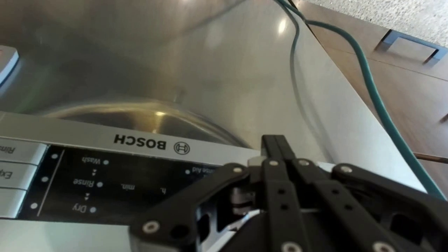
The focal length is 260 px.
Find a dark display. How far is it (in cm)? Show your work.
Location: (107, 184)
Edges: (114, 224), (119, 153)
Size in the image = sqrt((119 - 114)**2 + (224 - 153)**2) = 71 px
Actual size ~ 4.4 cm
Distance = focal length * actual size / size in the image = 260 * 4.4 / 71 = 16.1 cm
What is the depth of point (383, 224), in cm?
10.3
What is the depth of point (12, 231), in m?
0.126
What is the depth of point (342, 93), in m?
0.381
